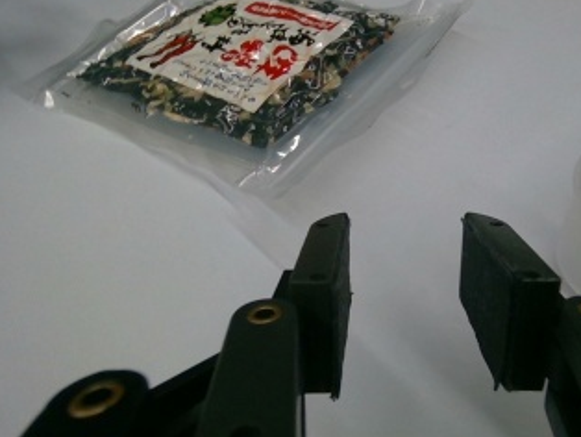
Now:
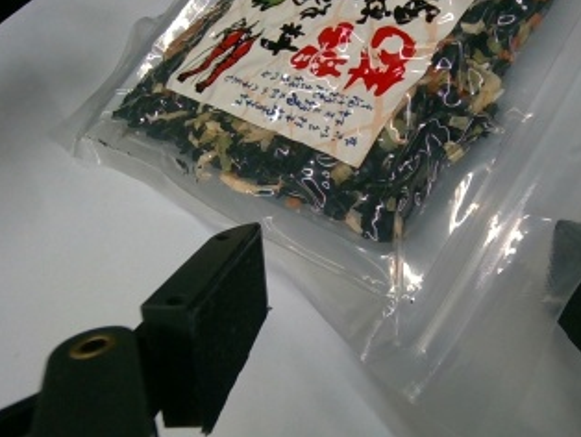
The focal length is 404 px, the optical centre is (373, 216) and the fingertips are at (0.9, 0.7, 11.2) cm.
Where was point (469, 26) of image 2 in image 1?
[329, 51]
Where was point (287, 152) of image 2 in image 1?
[211, 103]
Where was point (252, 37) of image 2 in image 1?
[196, 41]
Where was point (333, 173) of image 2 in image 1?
[239, 114]
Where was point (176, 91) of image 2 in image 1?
[134, 66]
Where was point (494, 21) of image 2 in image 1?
[343, 51]
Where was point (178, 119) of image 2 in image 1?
[133, 82]
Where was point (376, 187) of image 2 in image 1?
[262, 122]
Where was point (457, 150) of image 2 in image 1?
[311, 108]
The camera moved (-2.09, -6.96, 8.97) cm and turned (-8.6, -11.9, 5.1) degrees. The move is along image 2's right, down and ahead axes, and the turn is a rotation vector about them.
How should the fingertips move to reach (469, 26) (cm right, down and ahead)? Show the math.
Same point in image 1: (329, 51)
Lens distortion: small
With the camera's turn undone = (329, 51) rotated by (8.6, 11.9, -5.1) degrees = (395, -23)
Disparity in x = 395 − 469 = -74 px
Pixels from centre = 395 − 373 = 22 px
Depth = (focal length × move right − pixels from centre × move ahead) / disparity = (404 × (-2.09) − 22 × 8.97) / (-74) = (-844.36 − 197.34) / (-74) = -1041.7 / (-74) = 14.1 cm
Right of the camera = (x − centre x) × depth / focal length = (469 − 373) × 14.1 / 404 = 3.4 cm
Down from the camera = (y − centre y) × depth / focal length = (26 − 216) × 14.1 / 404 = -6.6 cm
Offset = (right, down, depth) − fingertips = (3.4, -6.6, 14.1) − (0.9, 0.7, 11.2) = (2.5, -7.3, 2.9) cm
Would closing now pinch that exact spot? no
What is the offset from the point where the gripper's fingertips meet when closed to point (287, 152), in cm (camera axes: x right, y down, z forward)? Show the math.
Same point in image 1: (211, 103)
Lens distortion: small
With the camera's turn undone = (211, 103) rotated by (8.6, 11.9, -5.1) degrees = (285, 55)
Disparity in y = 55 − 152 = -97 px
Pixels from centre = 55 − 216 = -161 px
Depth = (focal length × move down − pixels from centre × move ahead) / disparity = (404 × (-6.96) − (-161) × 8.97) / (-97) = (-2811.84 − (-1444.17)) / (-97) = -1367.67 / (-97) = 14.1 cm
Right of the camera = (x − centre x) × depth / focal length = (287 − 373) × 14.1 / 404 = -3.0 cm
Down from the camera = (y − centre y) × depth / focal length = (152 − 216) × 14.1 / 404 = -2.2 cm
Offset = (right, down, depth) − fingertips = (-3.0, -2.2, 14.1) − (0.9, 0.7, 11.2) = (-3.9, -2.9, 2.9) cm
Would closing now pinch that exact spot? no
